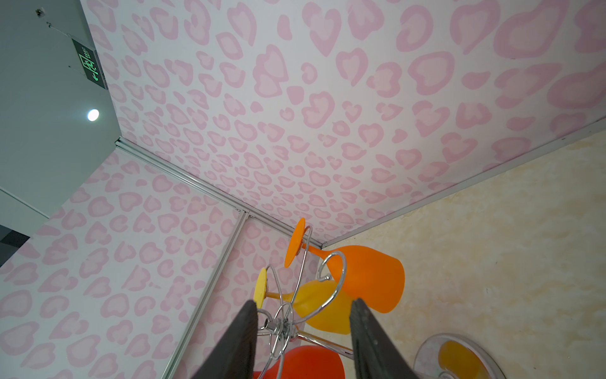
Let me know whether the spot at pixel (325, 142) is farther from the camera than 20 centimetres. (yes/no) yes
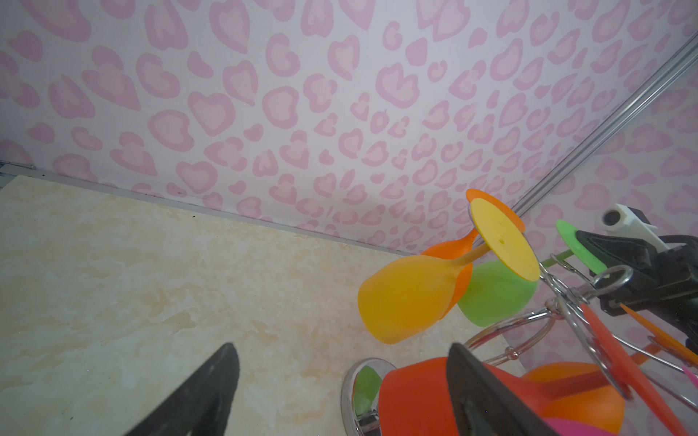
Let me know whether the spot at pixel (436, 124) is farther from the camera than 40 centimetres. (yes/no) yes
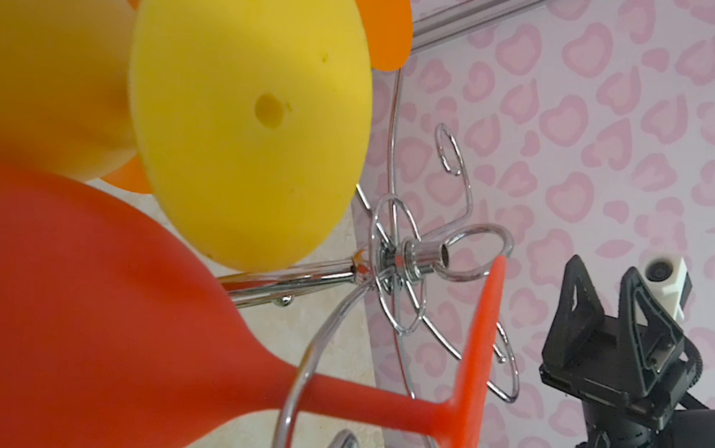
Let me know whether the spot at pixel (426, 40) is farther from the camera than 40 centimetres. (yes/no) yes
